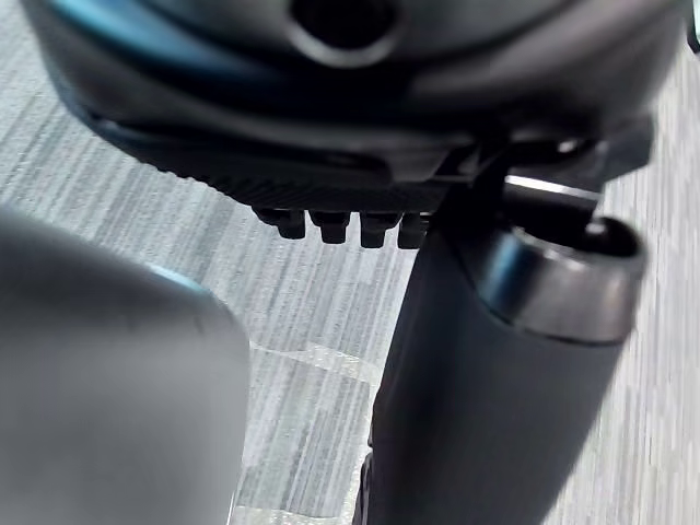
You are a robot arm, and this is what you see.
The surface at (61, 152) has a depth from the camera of 465 millimeters.
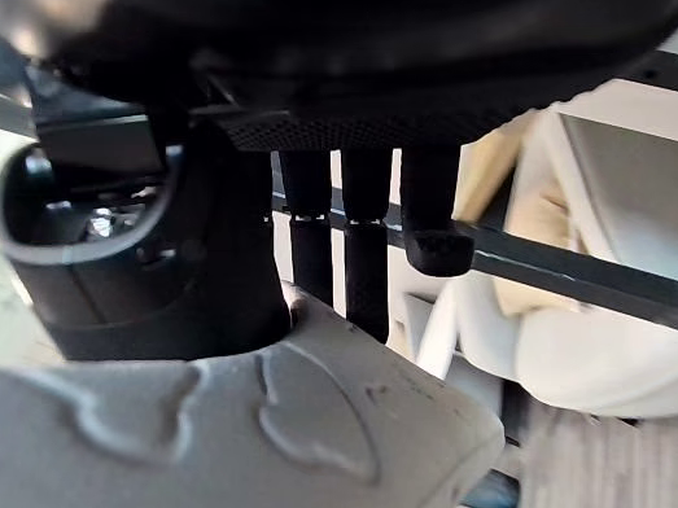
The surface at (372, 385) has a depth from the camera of 73 millimeters.
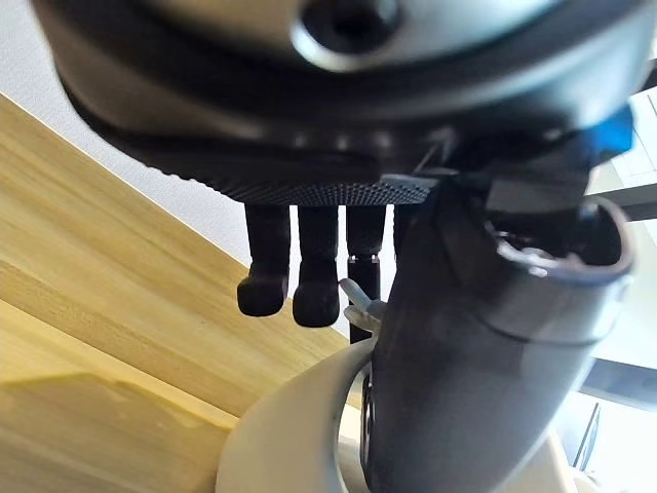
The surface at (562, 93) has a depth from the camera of 41 millimeters.
